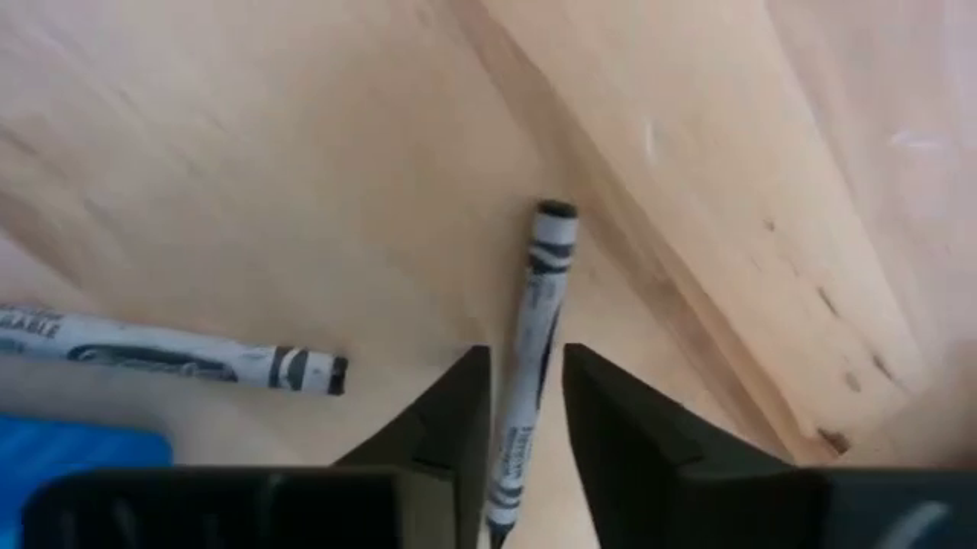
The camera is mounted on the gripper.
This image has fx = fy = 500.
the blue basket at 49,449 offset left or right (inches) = left by 3.6
